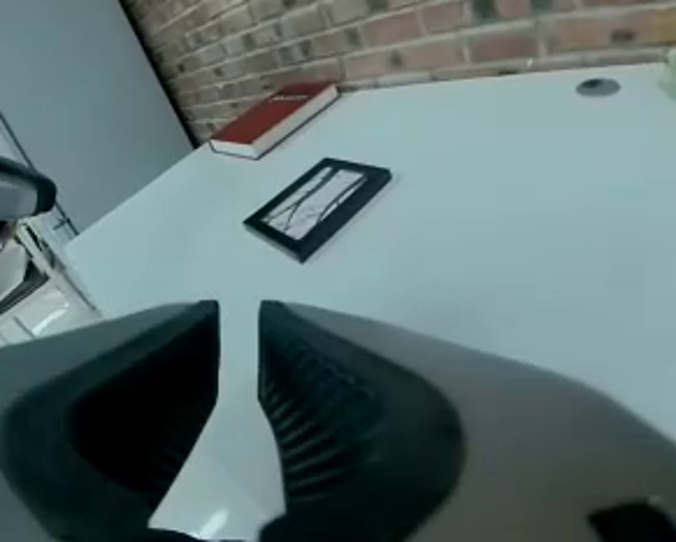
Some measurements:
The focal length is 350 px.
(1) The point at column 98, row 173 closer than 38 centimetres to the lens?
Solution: No.
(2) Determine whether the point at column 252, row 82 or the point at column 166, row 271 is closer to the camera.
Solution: The point at column 166, row 271.
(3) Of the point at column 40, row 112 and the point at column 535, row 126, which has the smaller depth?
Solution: The point at column 535, row 126.
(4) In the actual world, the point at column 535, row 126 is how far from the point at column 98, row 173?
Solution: 107.0 centimetres.
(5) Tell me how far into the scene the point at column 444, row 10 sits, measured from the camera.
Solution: 46.7 centimetres.
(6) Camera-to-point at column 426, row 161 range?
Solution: 42.7 centimetres.
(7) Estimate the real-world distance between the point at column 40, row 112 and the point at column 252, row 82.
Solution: 62.2 centimetres.
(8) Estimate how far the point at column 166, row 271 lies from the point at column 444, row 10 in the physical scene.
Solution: 57.5 centimetres.
